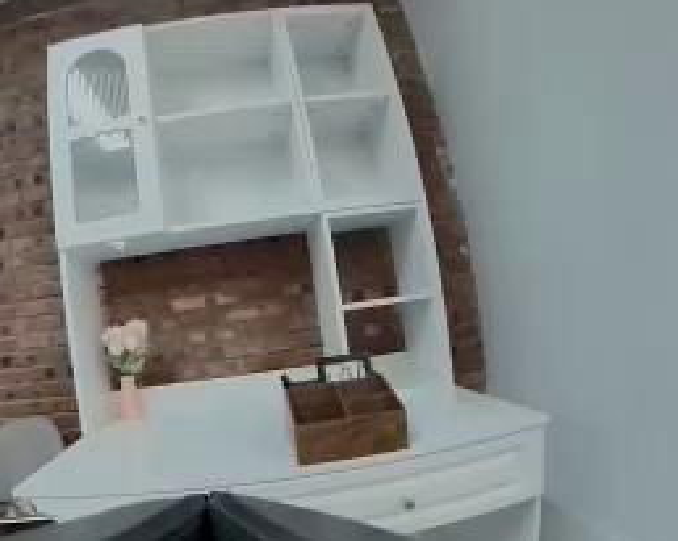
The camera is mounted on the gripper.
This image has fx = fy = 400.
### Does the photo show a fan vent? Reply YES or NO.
NO.

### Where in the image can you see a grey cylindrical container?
The camera can't see the grey cylindrical container from here.

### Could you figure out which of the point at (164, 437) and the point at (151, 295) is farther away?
The point at (151, 295).

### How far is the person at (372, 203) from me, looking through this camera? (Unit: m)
This photo doesn't show any person.

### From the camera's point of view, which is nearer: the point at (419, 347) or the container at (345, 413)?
The container at (345, 413).

